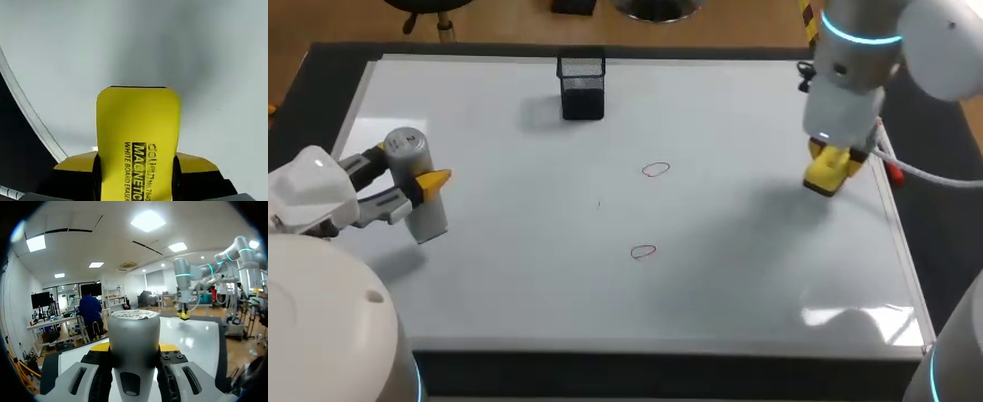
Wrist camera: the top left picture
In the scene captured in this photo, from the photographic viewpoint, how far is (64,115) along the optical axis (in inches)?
7.00

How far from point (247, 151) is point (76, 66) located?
0.22m

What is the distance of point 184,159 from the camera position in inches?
3.65

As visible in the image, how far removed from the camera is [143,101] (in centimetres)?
9.4

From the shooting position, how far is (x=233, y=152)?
0.577 ft

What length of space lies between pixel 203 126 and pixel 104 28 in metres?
0.14

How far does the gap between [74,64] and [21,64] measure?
0.232 feet

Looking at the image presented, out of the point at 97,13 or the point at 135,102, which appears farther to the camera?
the point at 97,13

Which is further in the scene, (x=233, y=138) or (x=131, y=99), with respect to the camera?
(x=233, y=138)

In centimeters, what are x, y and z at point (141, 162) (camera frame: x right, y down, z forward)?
(0.4, 3.4, 9.3)

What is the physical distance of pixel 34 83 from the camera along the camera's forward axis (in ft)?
0.57

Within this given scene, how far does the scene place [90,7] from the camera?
159mm

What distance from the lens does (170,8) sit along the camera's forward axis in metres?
0.16

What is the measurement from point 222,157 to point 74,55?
0.641 feet

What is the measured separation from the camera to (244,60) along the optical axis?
0.523 ft

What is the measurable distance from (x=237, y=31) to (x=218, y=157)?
14.1 centimetres

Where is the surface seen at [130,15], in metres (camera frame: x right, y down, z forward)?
(-0.004, -0.083, 0.159)

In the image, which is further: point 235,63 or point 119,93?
point 235,63

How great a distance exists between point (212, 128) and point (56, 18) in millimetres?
205

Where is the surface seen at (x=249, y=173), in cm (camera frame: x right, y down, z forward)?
(14.7, 10.0, 18.0)

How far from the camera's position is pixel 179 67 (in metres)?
0.16
